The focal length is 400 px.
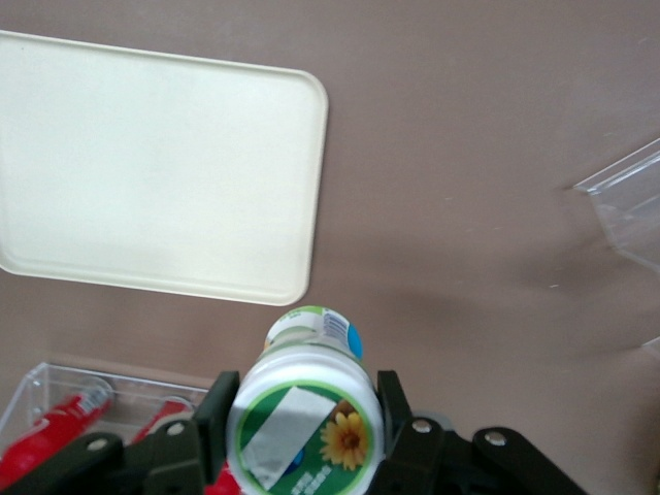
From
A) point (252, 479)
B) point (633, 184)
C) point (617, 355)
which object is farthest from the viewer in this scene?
point (617, 355)

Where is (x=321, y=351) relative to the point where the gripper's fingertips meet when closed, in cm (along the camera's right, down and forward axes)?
(0.5, -1.7, -1.4)

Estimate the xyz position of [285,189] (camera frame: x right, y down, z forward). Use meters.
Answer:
(-0.057, -0.067, 0.455)

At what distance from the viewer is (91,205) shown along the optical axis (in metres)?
0.461

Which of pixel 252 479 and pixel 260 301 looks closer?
pixel 252 479

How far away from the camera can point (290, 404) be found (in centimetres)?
12.9

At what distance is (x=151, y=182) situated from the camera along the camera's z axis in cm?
45.3

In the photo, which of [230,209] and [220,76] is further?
[230,209]

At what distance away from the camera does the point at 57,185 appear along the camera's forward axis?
455mm

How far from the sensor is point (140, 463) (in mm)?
95

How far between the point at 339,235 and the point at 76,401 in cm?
37.5

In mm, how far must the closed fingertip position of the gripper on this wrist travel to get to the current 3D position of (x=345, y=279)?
333

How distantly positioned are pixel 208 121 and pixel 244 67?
0.069m

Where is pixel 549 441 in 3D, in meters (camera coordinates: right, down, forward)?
(0.301, 0.272, 0.552)

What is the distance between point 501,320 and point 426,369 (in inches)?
4.55

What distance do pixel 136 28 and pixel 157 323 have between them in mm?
339

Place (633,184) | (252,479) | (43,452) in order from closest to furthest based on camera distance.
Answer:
(252,479)
(43,452)
(633,184)

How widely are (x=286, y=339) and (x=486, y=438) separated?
0.280 ft

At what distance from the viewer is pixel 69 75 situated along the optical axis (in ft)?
1.387

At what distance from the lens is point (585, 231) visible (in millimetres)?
469

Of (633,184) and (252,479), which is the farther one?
(633,184)

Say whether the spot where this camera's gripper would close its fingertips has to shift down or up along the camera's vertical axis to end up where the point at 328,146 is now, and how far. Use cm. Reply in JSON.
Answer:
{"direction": "up", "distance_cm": 16.6}

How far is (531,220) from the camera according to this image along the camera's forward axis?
1.527 ft

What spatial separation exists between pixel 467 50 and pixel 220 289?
0.390 metres

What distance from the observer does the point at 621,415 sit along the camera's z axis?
0.539 metres

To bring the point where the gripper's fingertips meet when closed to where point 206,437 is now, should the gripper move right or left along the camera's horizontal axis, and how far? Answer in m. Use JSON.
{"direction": "left", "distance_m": 0.026}

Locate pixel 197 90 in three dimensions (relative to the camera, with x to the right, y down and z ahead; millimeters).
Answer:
(-148, -171, 426)
